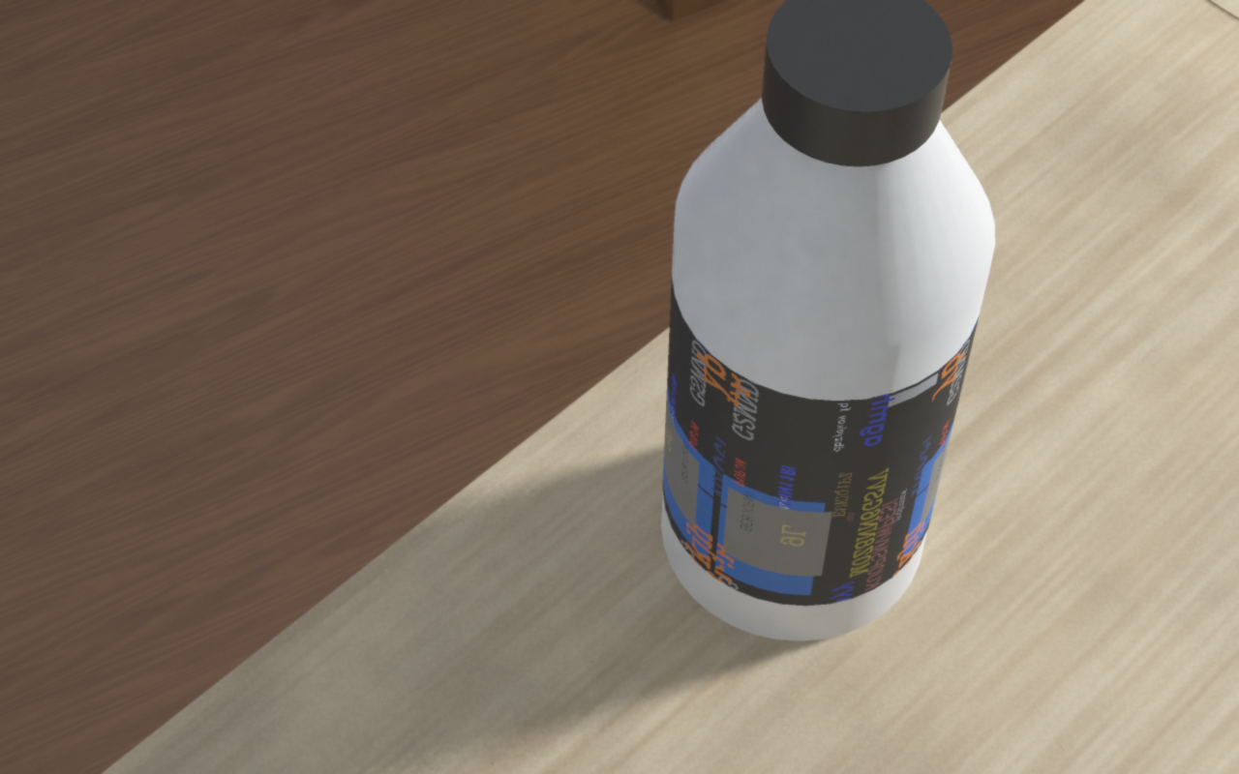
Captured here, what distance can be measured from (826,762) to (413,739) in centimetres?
8.4

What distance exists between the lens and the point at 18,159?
2.167 meters

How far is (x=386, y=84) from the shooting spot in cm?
223.1

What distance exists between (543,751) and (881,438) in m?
0.100

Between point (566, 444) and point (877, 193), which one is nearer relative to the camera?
point (877, 193)

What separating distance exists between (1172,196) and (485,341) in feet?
5.060

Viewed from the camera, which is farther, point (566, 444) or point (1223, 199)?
point (1223, 199)

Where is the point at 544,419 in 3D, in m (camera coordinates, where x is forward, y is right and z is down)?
(1.981, -0.071, 0.031)

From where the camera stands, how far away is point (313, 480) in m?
1.939

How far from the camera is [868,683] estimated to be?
0.437m

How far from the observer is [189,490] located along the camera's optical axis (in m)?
1.932

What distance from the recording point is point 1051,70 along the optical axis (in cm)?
53.9

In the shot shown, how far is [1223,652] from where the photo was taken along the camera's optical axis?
441 mm

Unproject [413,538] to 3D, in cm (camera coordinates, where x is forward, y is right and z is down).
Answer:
(45.6, -4.5, 3.3)

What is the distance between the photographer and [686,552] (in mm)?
438

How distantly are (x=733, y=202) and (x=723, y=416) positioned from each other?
0.047 meters

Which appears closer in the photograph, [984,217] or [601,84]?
[984,217]
